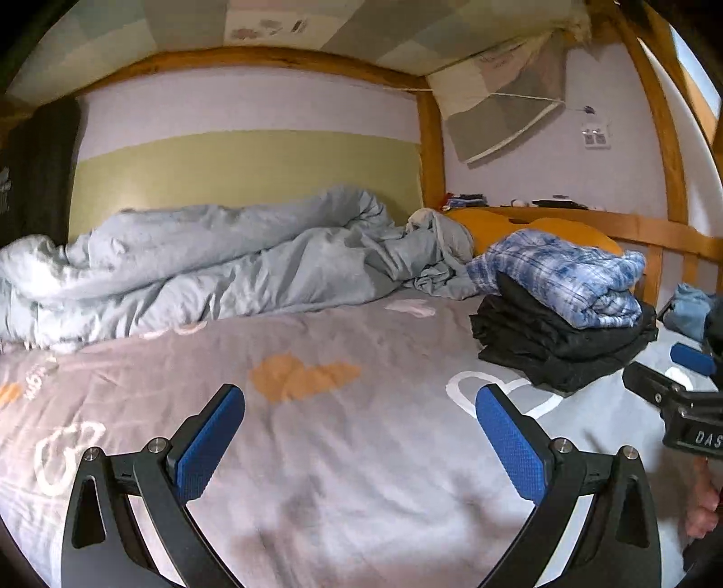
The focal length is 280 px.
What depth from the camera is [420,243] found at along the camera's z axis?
30.14 inches

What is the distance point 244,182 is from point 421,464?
95.3cm

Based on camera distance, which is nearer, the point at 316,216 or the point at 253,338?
the point at 253,338

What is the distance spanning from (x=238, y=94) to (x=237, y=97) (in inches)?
0.68

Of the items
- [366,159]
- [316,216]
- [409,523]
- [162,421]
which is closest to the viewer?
[409,523]

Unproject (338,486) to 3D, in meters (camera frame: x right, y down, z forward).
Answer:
(-0.017, 0.130, 0.170)

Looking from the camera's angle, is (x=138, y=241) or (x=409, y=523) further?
(x=138, y=241)

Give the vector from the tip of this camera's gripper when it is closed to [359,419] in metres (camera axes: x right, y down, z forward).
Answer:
(-0.002, 0.076, 0.125)

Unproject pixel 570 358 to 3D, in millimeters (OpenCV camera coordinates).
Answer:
(220, 56, 228)

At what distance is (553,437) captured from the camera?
0.181 m

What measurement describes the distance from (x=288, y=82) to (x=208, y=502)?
47.34 inches

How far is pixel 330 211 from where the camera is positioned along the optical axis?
748 mm

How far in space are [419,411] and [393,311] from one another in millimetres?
319

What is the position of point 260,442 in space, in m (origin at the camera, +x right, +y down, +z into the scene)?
(-0.091, 0.124, 0.217)

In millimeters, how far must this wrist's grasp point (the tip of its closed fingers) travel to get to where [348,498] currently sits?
101

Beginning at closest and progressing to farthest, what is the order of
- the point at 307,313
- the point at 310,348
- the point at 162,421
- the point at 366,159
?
1. the point at 162,421
2. the point at 310,348
3. the point at 307,313
4. the point at 366,159

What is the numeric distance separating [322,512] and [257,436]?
0.354ft

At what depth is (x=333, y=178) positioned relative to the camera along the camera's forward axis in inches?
38.41

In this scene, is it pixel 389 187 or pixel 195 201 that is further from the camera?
pixel 389 187

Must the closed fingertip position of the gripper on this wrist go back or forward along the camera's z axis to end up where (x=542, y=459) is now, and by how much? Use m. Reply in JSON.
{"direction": "back", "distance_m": 0.073}

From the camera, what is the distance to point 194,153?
0.718 meters

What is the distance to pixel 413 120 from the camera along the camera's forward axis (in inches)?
42.38

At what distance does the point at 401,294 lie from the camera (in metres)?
0.694

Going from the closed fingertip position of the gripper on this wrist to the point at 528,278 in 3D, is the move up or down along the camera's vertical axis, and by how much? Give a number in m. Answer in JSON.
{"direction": "up", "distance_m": 0.069}

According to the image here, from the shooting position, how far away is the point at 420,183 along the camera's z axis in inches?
45.91

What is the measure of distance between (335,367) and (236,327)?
22.5cm

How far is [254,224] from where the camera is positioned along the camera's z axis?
22.80 inches
